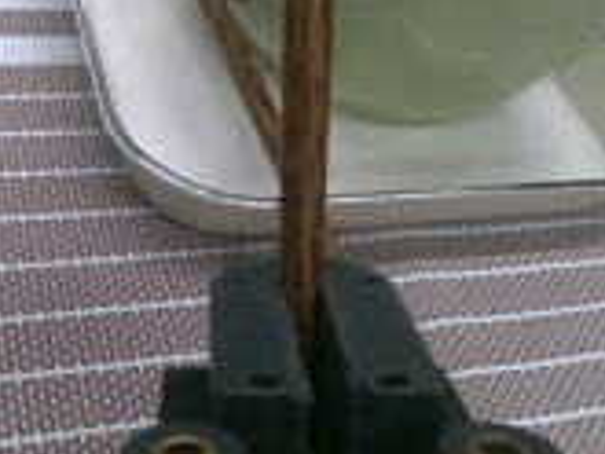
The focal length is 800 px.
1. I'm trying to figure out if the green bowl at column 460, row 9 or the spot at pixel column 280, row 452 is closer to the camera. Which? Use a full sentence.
In the comparison between the green bowl at column 460, row 9 and the spot at pixel column 280, row 452, the closer to the camera is the spot at pixel column 280, row 452.
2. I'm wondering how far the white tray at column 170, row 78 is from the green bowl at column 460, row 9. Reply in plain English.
Straight-line distance, the green bowl at column 460, row 9 to the white tray at column 170, row 78: 75 mm.
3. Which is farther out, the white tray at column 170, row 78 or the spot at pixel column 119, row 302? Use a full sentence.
In this photo, of the white tray at column 170, row 78 and the spot at pixel column 119, row 302, the more distant one is the white tray at column 170, row 78.
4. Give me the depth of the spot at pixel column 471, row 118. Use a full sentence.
The distance between the lens and the spot at pixel column 471, row 118 is 227 mm.
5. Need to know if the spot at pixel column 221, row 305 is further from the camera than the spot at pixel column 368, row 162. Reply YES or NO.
NO
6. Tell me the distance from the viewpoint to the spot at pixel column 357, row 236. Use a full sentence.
In camera coordinates, the spot at pixel column 357, row 236 has a depth of 189 mm.
